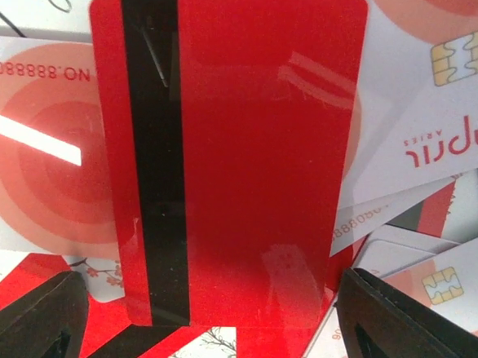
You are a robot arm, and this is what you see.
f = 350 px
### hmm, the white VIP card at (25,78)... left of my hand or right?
left

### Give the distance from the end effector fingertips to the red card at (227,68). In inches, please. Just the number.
2.3

